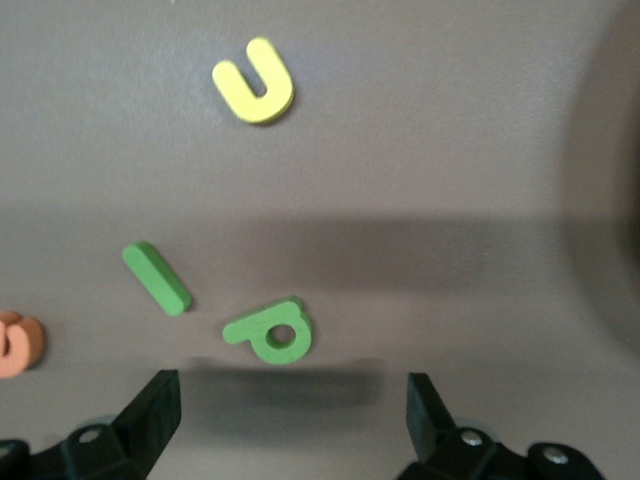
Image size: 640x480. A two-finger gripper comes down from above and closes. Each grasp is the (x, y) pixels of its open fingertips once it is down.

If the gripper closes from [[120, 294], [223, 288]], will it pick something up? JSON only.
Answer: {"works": false, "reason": "slips"}

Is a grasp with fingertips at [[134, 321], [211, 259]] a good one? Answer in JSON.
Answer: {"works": true}

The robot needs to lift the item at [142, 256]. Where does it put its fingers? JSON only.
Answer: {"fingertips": [[118, 334], [207, 218]]}

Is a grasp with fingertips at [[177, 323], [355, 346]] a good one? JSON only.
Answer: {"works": false, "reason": "blocked"}

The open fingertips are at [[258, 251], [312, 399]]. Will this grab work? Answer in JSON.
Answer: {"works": true}

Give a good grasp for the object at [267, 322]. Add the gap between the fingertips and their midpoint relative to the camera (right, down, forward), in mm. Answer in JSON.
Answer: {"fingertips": [[247, 282], [293, 383]], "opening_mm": 47, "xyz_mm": [-21, 38, 157]}

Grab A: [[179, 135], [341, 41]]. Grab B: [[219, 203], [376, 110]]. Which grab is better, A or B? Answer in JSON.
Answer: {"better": "A", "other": "misses"}

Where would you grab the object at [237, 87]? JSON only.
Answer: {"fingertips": [[206, 122], [312, 52]]}

